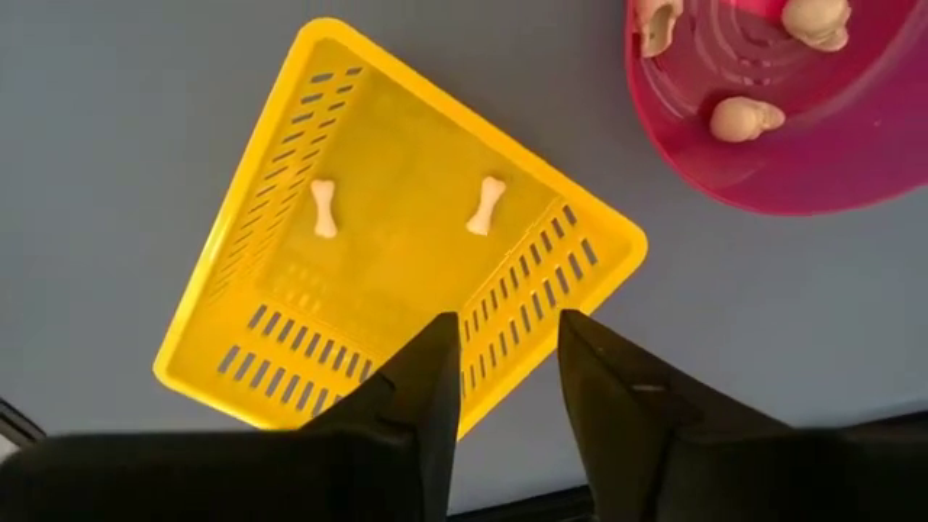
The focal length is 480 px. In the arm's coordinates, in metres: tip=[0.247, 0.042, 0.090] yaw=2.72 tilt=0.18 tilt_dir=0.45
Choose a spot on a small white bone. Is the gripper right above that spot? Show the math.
Small white bone: at (495, 187)
Spot straight below the gripper: (519, 195)
Error right in the image: about -0.010 m
Error up in the image: about 0.004 m
Image right, in the arm's axes = (cos(yaw), sin(yaw)) = (cos(2.72), sin(2.72)) = (-0.912, 0.409)
Image up, in the arm's axes = (-sin(yaw), cos(yaw)) = (-0.409, -0.912)
Move = error right * image right + error up * image up = -0.010 * (-0.912, 0.409) + 0.004 * (-0.409, -0.912) = (0.007, -0.008) m
Target = tip + move = (0.247, 0.042) + (0.007, -0.008) = (0.254, 0.034) m
Distance to move = sqrt(0.007^2 + (-0.008)^2) = 0.011 m
Lined up (within 0.02 m)? 0.011 < 0.02, so yes
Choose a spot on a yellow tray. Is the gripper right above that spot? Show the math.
Yellow tray: at (305, 305)
Spot straight below the gripper: (519, 195)
Error right in the image: about -0.097 m
Error up in the image: about -0.058 m
Image right, in the arm's axes = (cos(yaw), sin(yaw)) = (cos(2.72), sin(2.72)) = (-0.912, 0.409)
Image up, in the arm's axes = (-sin(yaw), cos(yaw)) = (-0.409, -0.912)
Move = error right * image right + error up * image up = -0.097 * (-0.912, 0.409) + (-0.058) * (-0.409, -0.912) = (0.112, 0.013) m
Target = tip + move = (0.247, 0.042) + (0.112, 0.013) = (0.359, 0.055) m
Distance to move = sqrt(0.112^2 + 0.013^2) = 0.113 m
Lined up (within 0.02 m)? 0.113 >= 0.02, so no
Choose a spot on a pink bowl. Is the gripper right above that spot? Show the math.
Pink bowl: at (843, 160)
Spot straight below the gripper: (519, 195)
Error right in the image: about 0.104 m
Error up in the image: about 0.024 m
Image right, in the arm's axes = (cos(yaw), sin(yaw)) = (cos(2.72), sin(2.72)) = (-0.912, 0.409)
Image up, in the arm's axes = (-sin(yaw), cos(yaw)) = (-0.409, -0.912)
Move = error right * image right + error up * image up = 0.104 * (-0.912, 0.409) + 0.024 * (-0.409, -0.912) = (-0.105, 0.021) m
Target = tip + move = (0.247, 0.042) + (-0.105, 0.021) = (0.142, 0.063) m
Distance to move = sqrt((-0.105)^2 + 0.021^2) = 0.107 m
Lined up (within 0.02 m)? 0.107 >= 0.02, so no
